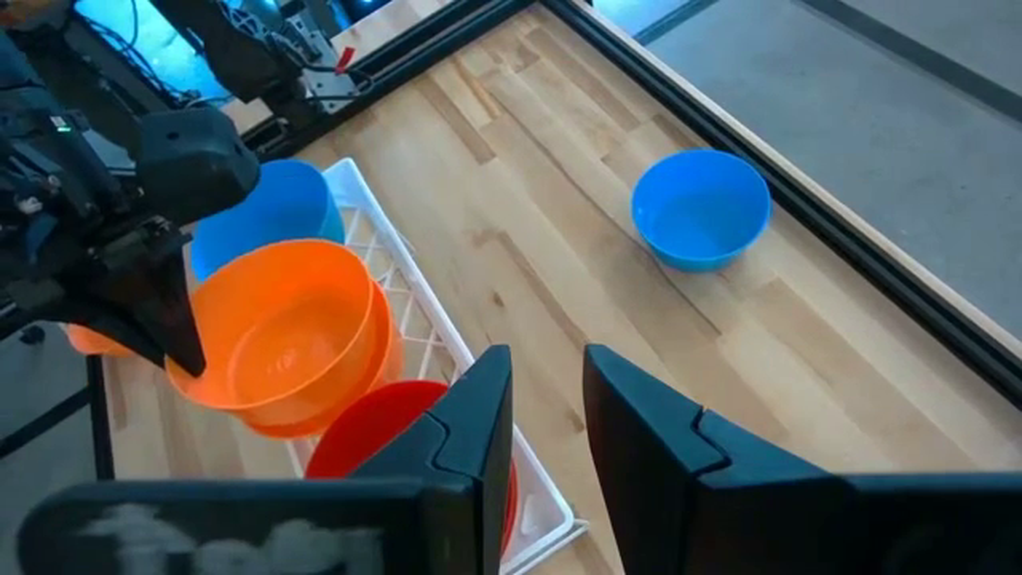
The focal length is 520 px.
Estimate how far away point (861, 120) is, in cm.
144.3
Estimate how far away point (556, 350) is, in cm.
48.8
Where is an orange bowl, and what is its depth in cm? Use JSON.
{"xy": [293, 310], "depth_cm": 34.0}
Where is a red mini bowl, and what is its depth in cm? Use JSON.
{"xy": [377, 417], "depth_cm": 30.3}
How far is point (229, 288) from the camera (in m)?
0.322
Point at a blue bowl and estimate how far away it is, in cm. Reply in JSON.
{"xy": [700, 198], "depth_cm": 50.6}
